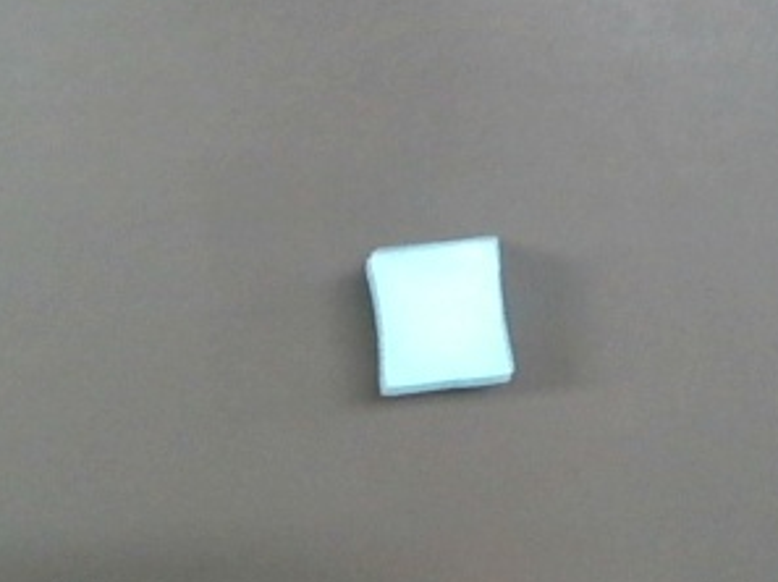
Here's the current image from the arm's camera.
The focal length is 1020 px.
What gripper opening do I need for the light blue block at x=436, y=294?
The width across the light blue block at x=436, y=294 works out to 2.3 in.
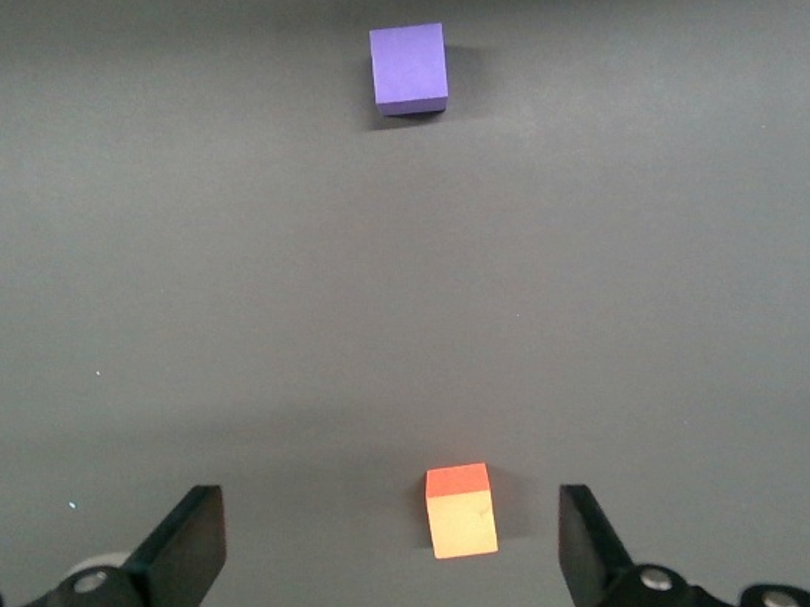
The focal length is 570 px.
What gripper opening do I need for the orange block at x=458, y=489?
The width across the orange block at x=458, y=489 works out to 2.3 in.
